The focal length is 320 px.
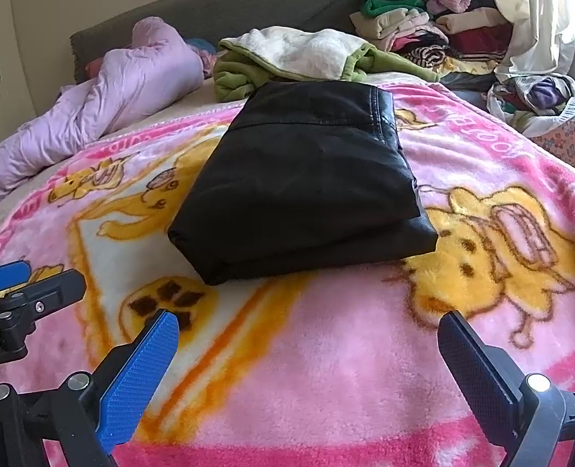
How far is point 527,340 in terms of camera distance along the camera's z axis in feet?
0.578

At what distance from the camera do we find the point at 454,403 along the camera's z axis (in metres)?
0.159

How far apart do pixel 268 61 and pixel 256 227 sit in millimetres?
864

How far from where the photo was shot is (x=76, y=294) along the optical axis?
0.153 m

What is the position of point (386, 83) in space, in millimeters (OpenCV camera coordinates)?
(272, -418, 799)

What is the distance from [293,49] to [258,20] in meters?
1.094

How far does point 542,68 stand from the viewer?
3.629 feet

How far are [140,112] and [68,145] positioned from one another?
298mm

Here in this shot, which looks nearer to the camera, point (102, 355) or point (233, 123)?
point (102, 355)

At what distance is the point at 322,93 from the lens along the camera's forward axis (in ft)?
1.191

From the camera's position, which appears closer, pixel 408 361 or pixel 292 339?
pixel 408 361

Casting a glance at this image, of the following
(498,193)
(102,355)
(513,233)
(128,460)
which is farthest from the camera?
(498,193)

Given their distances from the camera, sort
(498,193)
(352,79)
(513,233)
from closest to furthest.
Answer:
(513,233) < (498,193) < (352,79)

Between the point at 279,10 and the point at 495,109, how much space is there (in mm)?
1427

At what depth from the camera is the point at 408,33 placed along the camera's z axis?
1.339m

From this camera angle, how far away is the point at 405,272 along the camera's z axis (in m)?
0.248

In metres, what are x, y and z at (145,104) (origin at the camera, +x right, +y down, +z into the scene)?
(-0.522, -0.460, 1.017)

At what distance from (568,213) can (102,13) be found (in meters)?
2.841

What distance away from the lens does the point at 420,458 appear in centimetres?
14.0

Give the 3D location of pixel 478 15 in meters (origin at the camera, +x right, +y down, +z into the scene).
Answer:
(1.029, -1.201, 1.228)

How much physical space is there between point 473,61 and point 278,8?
4.065 ft

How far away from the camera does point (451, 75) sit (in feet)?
4.441

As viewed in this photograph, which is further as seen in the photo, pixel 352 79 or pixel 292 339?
pixel 352 79
